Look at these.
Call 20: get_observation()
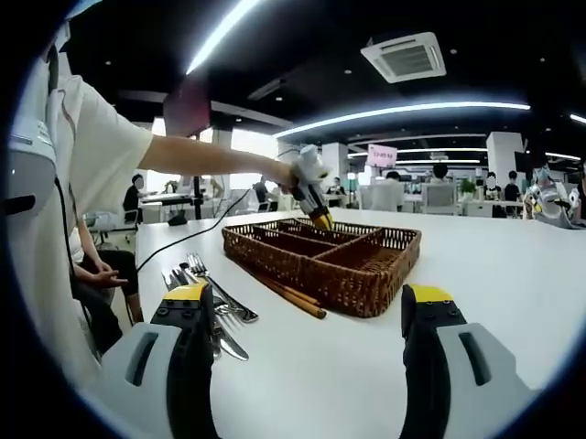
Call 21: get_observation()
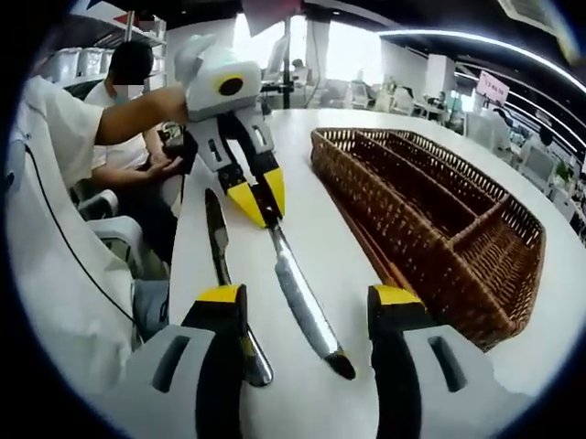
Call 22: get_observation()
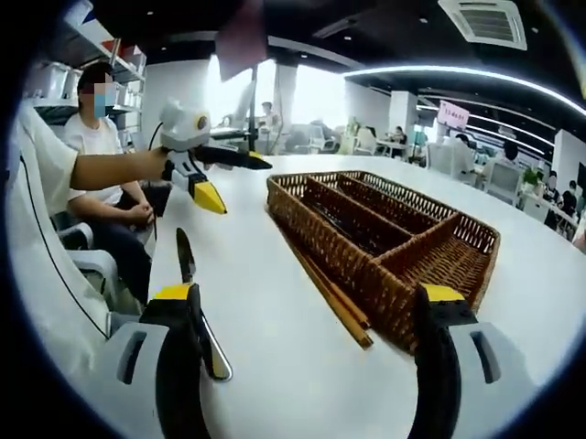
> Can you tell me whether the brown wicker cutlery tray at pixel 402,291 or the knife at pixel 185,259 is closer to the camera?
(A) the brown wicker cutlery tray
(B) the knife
(A)
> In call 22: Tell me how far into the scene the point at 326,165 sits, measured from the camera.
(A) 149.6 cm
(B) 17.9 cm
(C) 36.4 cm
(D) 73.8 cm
(D)
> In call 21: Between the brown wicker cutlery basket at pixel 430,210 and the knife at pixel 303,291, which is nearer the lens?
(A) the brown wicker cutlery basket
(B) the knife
(B)
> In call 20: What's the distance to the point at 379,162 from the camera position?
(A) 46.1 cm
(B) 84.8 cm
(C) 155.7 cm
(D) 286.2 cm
(D)
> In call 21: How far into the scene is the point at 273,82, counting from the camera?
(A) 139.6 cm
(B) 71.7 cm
(B)
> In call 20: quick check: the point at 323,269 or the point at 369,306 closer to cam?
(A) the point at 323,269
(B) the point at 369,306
(B)
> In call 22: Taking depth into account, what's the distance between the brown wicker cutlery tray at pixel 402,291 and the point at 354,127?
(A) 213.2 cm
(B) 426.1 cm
(B)
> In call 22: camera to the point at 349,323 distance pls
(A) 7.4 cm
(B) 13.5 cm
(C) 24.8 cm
(B)
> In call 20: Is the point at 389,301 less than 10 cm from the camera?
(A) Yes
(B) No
(B)
